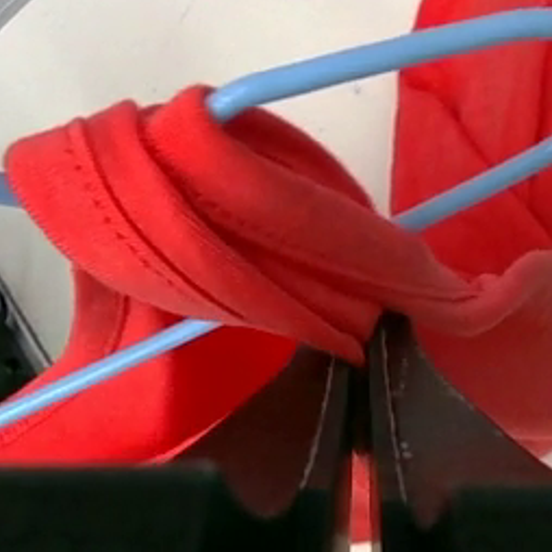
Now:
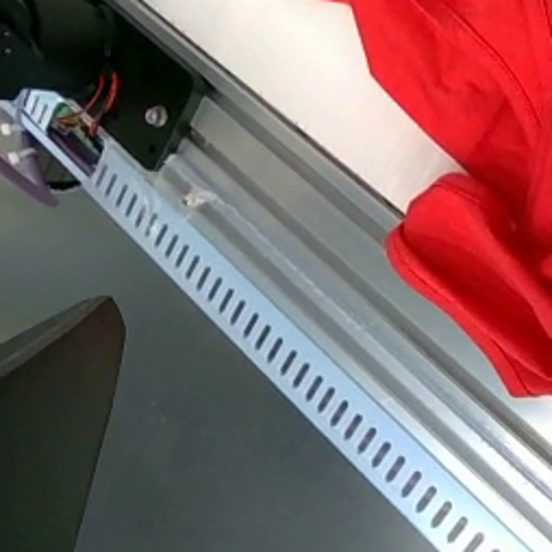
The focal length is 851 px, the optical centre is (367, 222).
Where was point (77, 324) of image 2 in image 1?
on the gripper
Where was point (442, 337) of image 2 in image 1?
out of view
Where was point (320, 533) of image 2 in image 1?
out of view
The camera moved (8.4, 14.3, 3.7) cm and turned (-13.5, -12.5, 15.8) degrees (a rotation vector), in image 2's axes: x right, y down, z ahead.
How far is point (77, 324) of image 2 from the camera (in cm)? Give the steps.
Match in image 1: it moves with the camera, so can't triangulate
Depth ≈ 13.3 cm
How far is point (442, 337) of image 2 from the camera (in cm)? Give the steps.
Match in image 1: out of view, so can't triangulate
Depth ≈ 43.6 cm
